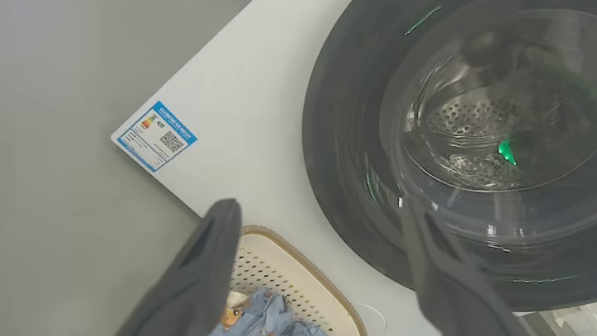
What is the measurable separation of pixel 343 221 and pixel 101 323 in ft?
0.986

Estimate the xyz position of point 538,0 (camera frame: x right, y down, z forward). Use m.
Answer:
(0.224, -0.156, 0.351)

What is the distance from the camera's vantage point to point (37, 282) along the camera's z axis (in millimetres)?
459

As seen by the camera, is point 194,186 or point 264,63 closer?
point 264,63

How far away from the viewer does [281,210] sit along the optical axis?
0.581m

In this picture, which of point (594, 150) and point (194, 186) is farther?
point (194, 186)

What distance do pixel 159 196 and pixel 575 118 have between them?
562 mm

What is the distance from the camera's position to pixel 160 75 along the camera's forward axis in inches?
28.59

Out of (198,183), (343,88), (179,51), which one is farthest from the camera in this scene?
(179,51)

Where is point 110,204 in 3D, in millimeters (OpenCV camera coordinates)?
(-245, 47, 557)

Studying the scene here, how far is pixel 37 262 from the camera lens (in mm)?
467

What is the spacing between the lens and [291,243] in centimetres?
61.9

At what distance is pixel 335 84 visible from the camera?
41.1 centimetres

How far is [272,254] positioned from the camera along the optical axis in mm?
584

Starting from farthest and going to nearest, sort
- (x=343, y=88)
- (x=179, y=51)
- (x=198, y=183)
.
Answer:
(x=179, y=51) > (x=198, y=183) > (x=343, y=88)

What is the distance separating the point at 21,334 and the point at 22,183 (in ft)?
0.537

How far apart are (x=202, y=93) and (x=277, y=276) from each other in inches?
11.16

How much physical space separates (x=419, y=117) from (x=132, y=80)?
0.463 metres

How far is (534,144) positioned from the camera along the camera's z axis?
1.609 ft

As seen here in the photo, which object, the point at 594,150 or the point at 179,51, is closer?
the point at 594,150

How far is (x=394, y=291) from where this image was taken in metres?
0.638

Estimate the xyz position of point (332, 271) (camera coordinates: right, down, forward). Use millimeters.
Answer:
(52, 159, 639)

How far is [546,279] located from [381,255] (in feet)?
0.691
